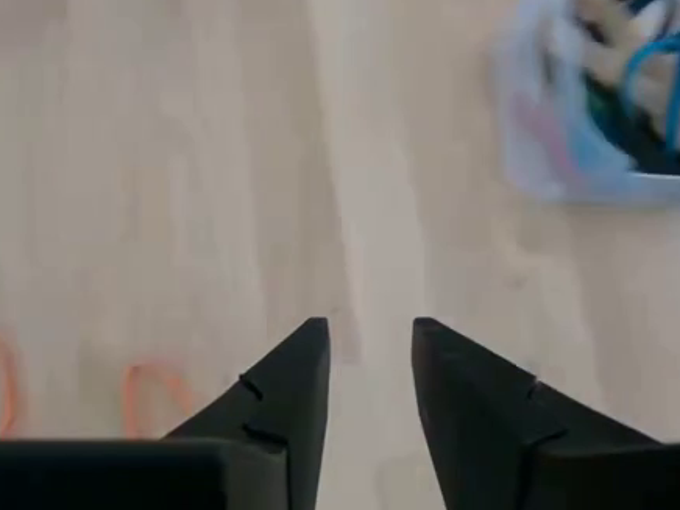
As for the point at column 88, row 353 and the point at column 348, row 125, the farther away is the point at column 348, row 125.
Of the point at column 362, row 456 and the point at column 245, row 400, the more distant from the viewpoint is the point at column 362, row 456.
The point at column 322, row 2 and the point at column 88, row 353 are 243 millimeters apart.
The distance of the point at column 381, row 3 from the point at column 348, row 125 is about 89 millimeters.
